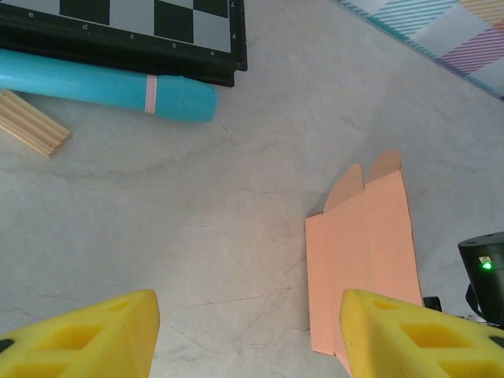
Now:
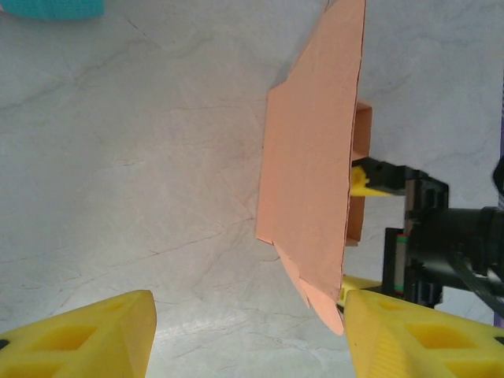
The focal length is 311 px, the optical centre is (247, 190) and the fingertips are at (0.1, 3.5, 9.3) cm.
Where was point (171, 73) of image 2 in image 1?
[244, 164]
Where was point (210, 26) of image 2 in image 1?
[276, 135]
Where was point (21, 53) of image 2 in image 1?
[152, 139]
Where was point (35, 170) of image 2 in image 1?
[140, 219]
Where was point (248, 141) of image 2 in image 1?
[294, 223]
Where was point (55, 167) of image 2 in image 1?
[153, 219]
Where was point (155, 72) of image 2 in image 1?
[234, 162]
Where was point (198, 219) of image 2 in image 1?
[247, 280]
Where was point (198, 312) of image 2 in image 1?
[234, 365]
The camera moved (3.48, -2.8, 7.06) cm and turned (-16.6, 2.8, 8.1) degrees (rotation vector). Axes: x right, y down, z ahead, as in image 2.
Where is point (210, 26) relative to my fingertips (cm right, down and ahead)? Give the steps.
Same point in image 1: (276, 135)
Lens distortion: small
Corrected for the turn = (276, 135) rotated by (16.6, -2.8, -8.1) degrees = (247, 32)
Parallax in x = 247 - 210 = 37 px
Pixels from centre = 247 - 247 = 0 px
Depth = (focal length × move right - pixels from centre × move ahead) / parallax = (311 × 3.48 - 0 × 7.06) / 37 = (1082.28 - 0) / 37 = 1082.28 / 37 = 29.3 cm
Right of the camera = (x - centre x) × depth / focal length = (210 - 247) × 29.3 / 311 = -3.5 cm
Down from the camera = (y - centre y) × depth / focal length = (26 - 190) × 29.3 / 311 = -15.5 cm
Offset = (right, down, depth) - fingertips = (-3.5, -15.5, 29.3) - (0.1, 3.5, 9.3) = (-3.6, -19.0, 20.0) cm
Between the fingers? no
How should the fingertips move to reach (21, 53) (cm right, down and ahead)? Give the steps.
Same point in image 1: (152, 139)
Lens distortion: small
Corrected for the turn = (152, 139) rotated by (16.6, -2.8, -8.1) degrees = (112, 55)
Parallax in x = 112 - 21 = 91 px
Pixels from centre = 112 - 247 = -135 px
Depth = (focal length × move right - pixels from centre × move ahead) / parallax = (311 × 3.48 - (-135) × 7.06) / 91 = (1082.28 - (-953.1)) / 91 = 2035.38 / 91 = 22.4 cm
Right of the camera ≈ -16.6 cm
Down from the camera ≈ -9.9 cm
Offset = (right, down, depth) - fingertips = (-16.6, -9.9, 22.4) - (0.1, 3.5, 9.3) = (-16.7, -13.4, 13.1) cm
Between the fingers? no
